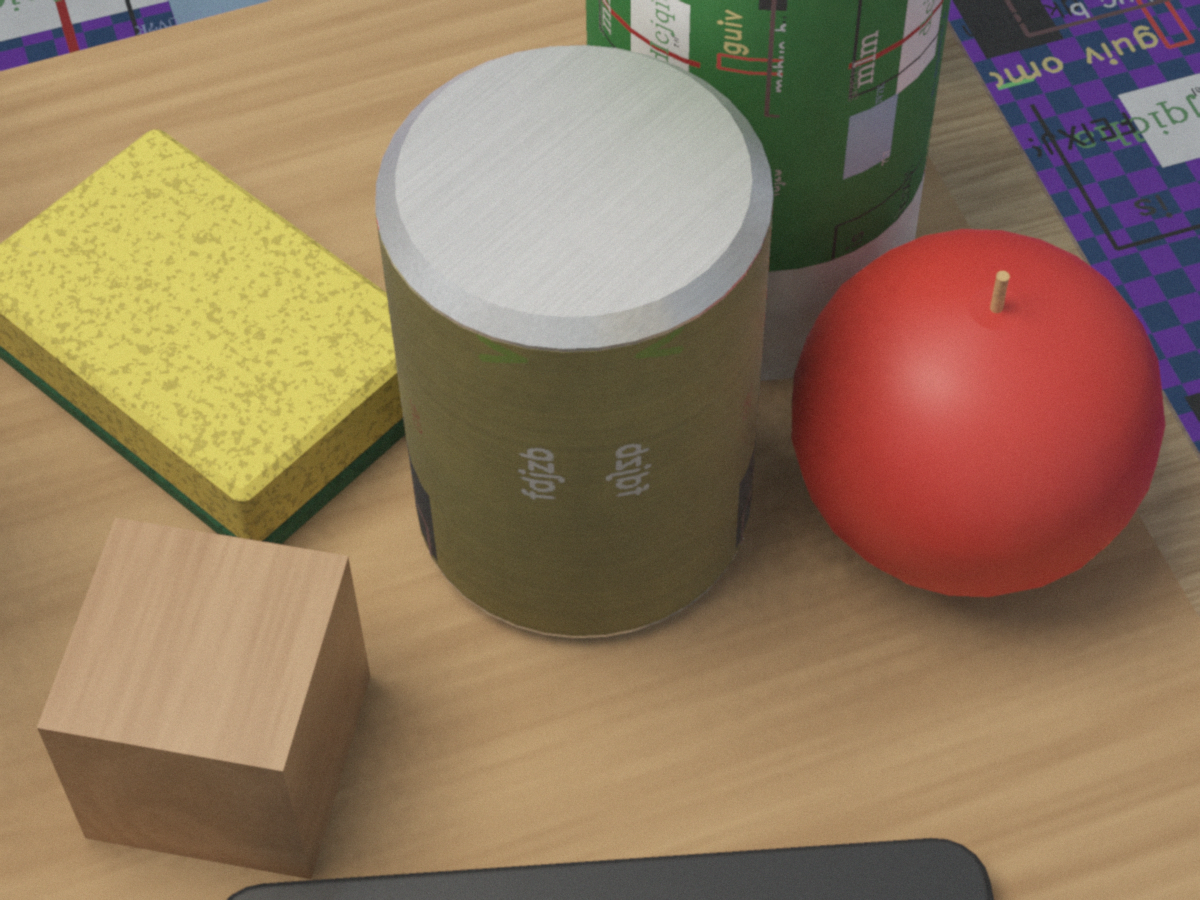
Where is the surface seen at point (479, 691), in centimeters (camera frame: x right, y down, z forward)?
(-2.5, 5.1, 50.7)

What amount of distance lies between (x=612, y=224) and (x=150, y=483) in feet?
0.50

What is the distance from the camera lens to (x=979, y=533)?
1.554 ft

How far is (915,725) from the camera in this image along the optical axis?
502 mm

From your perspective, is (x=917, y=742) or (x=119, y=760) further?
(x=917, y=742)

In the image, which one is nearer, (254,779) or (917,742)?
(254,779)

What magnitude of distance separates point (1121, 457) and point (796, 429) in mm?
67

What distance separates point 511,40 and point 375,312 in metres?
0.12

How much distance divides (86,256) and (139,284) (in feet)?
0.05

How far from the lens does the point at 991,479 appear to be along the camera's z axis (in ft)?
1.53

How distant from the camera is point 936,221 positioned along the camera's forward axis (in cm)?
57.9

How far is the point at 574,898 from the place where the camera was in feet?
1.55

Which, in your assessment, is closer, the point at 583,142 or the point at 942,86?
the point at 583,142

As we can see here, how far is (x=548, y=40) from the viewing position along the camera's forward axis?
2.017 feet

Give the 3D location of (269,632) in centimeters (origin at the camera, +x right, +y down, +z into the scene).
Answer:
(-6.3, 3.5, 46.1)

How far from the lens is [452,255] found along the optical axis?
433mm

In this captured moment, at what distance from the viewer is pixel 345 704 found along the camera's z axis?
1.606 ft
